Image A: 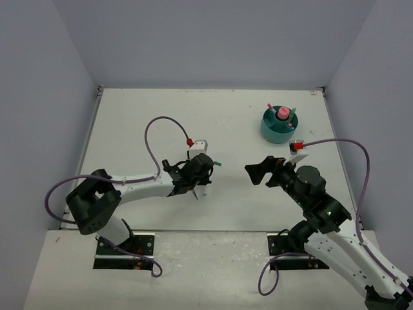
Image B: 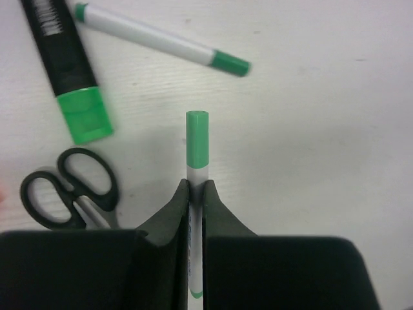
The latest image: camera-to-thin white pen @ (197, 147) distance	13 centimetres
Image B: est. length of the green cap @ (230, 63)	3 centimetres
